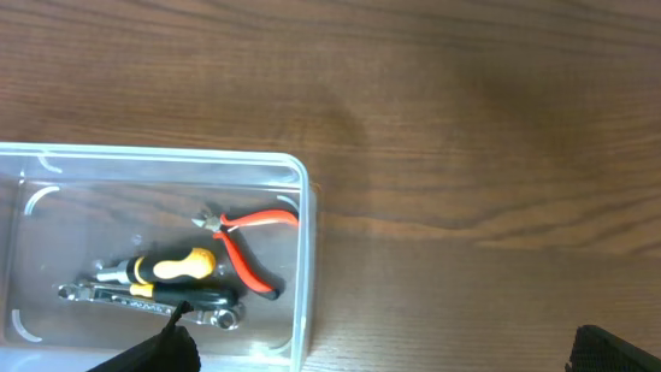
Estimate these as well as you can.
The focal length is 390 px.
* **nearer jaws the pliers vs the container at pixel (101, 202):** pliers
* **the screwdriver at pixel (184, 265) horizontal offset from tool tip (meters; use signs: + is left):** 0.17
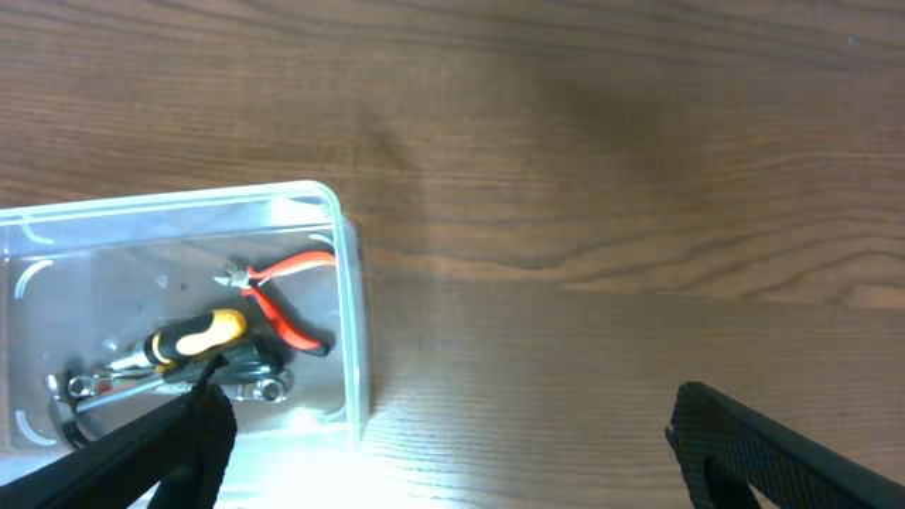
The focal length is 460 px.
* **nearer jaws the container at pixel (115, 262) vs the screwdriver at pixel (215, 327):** screwdriver
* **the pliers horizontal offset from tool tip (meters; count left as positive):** 0.16
